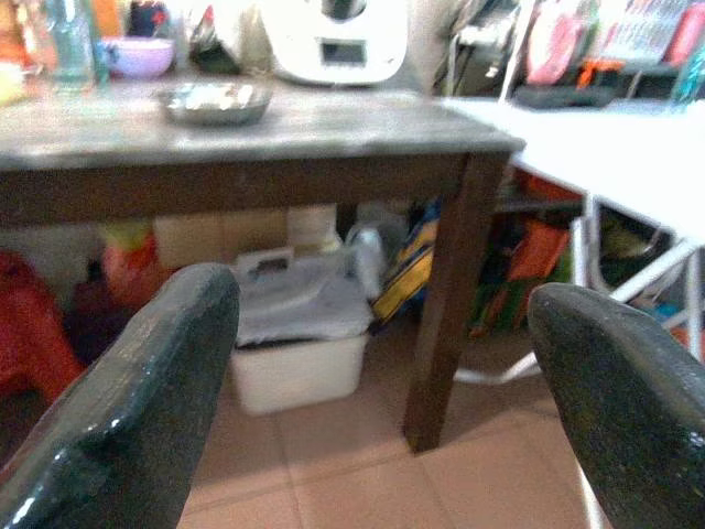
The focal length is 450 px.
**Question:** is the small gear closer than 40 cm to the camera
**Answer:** I can't spot any small gear.

**Question:** Could you work out the distance between point (x=523, y=105) and point (x=277, y=314)? Tell me briefly.
**Answer:** Looks like 66.4 cm.

**Question:** Between point (x=193, y=294) and point (x=217, y=24), what's closest to the camera? Answer in a sentence.
**Answer:** I'd say point (x=193, y=294).

